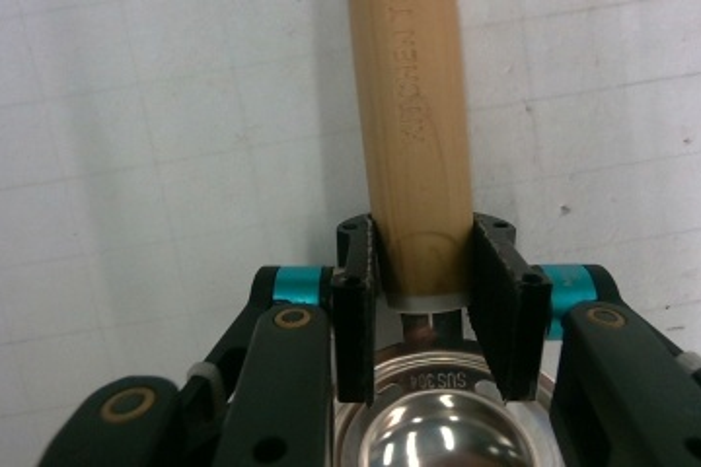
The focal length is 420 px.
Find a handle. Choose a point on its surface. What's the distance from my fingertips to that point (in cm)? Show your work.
Where the fingertips would meet: at (410, 257), depth ≈ 11.2 cm
Handle: at (413, 117), depth ≈ 7.7 cm
Forward = object depth - fingertip depth = 7.7 - 11.2 = -3.5 cm
Right of the fingertips ≈ -0.2 cm
Down from the fingertips ≈ -2.8 cm
Total distance = √(forward² + right² + down²) = √((-3.5)² + (-0.2)² + (-2.8)²) = 4.5 cm
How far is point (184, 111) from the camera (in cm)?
10.4
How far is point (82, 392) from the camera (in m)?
0.113
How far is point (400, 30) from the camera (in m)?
0.075
